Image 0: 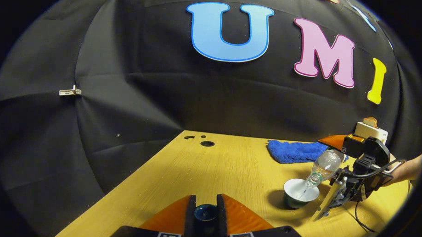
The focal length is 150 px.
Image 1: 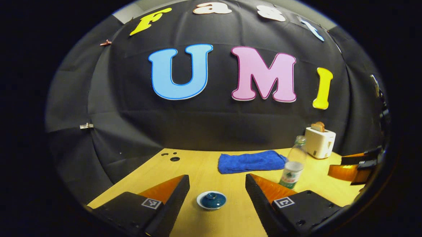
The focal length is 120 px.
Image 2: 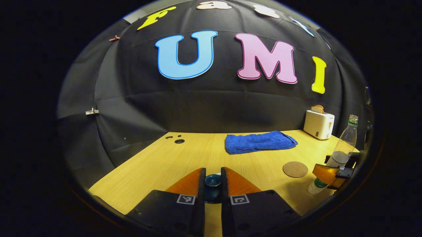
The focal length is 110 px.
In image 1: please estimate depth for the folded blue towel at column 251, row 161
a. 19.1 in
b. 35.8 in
a.
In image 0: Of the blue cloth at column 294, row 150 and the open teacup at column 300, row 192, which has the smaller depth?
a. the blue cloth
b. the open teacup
b.
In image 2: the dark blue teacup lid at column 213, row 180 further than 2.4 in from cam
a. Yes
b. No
a.
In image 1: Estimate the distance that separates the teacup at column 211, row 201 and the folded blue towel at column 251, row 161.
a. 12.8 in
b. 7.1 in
a.
